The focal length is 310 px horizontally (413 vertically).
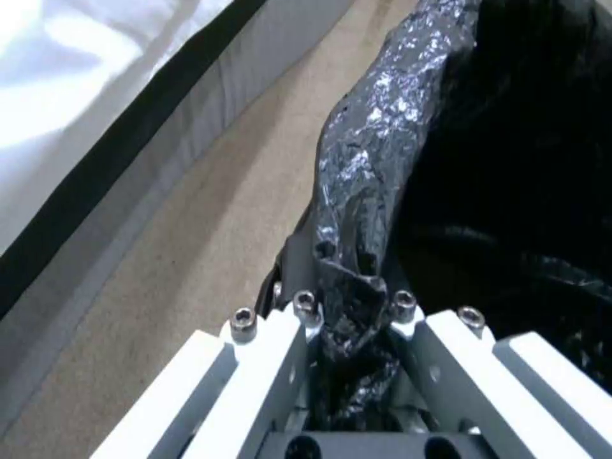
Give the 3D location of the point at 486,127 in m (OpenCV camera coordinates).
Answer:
(0.103, -0.043, 0.177)

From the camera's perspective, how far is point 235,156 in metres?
0.70

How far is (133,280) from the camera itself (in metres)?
0.54

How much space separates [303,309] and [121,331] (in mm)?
511

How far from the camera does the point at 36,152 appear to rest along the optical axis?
0.737 feet

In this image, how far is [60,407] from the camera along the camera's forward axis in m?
0.44

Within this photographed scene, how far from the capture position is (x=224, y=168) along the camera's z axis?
0.69m

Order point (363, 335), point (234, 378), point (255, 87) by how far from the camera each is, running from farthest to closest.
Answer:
point (255, 87), point (363, 335), point (234, 378)

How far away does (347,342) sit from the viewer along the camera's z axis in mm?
97

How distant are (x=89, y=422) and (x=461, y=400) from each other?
52.5 centimetres

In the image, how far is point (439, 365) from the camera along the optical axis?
3.22 inches

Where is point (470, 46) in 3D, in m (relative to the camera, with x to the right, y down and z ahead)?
(0.071, -0.059, 0.133)

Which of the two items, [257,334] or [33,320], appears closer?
[257,334]

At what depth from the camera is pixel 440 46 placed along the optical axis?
0.13 m

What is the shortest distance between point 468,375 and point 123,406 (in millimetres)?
507

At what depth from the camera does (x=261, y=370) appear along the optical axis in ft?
0.25

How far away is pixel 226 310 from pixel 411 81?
45.9cm

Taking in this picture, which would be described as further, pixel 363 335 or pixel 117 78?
pixel 117 78

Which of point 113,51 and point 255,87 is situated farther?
point 255,87

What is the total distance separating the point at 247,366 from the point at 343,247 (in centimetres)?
4.4

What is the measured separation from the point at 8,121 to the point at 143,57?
0.15 metres

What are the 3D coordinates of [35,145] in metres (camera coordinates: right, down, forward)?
(-0.198, -0.045, 0.224)

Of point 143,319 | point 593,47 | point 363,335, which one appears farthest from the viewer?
point 143,319
